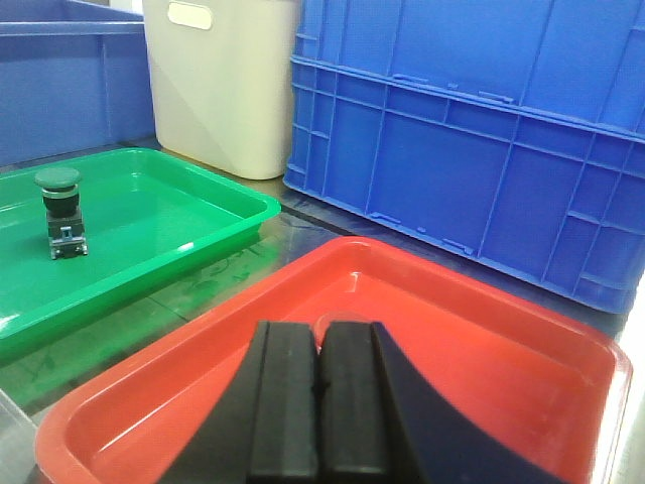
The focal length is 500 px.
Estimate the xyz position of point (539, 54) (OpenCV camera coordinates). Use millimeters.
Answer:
(187, -149, 435)

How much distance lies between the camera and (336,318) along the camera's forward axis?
0.414 m

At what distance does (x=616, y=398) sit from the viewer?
1.083 ft

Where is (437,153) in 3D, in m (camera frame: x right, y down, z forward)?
(0.119, -0.075, 0.517)

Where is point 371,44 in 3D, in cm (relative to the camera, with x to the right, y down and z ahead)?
(5.0, -19.1, 52.6)

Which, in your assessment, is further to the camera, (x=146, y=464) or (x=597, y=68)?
(x=597, y=68)

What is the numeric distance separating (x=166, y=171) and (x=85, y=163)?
0.302 feet

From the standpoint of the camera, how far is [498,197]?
1.618 feet

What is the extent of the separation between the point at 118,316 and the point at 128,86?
1.456 ft

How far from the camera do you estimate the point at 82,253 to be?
0.462 m

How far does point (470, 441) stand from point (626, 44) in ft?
1.398

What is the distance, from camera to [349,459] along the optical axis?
7.4 centimetres

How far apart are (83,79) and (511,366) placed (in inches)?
24.46

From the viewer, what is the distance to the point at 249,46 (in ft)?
1.909

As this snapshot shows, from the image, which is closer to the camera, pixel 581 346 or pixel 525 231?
pixel 581 346

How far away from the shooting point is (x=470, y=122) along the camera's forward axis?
0.486 meters

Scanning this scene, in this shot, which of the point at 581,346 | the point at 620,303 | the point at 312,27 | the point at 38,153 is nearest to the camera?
the point at 581,346

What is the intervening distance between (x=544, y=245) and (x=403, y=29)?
0.253m

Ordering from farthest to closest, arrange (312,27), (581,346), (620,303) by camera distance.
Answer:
(312,27)
(620,303)
(581,346)

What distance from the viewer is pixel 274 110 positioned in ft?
2.056

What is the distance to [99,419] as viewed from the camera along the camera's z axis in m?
0.285

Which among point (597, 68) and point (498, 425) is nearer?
point (498, 425)
